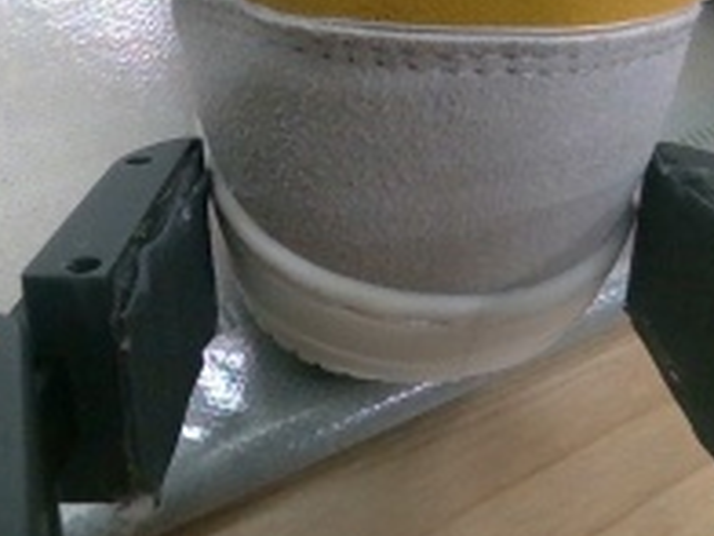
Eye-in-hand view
What's the depth to the point at (122, 56)?
Options: 14.8 centimetres | 21.3 centimetres
14.8 centimetres
How far is the point at (326, 348) from the point at (562, 49)?
Options: 2.3 centimetres | 9.1 centimetres | 1.2 centimetres | 4.6 centimetres
4.6 centimetres
Is the point at (326, 348) more remote from the camera than the point at (1, 122)?
Options: No | Yes
No
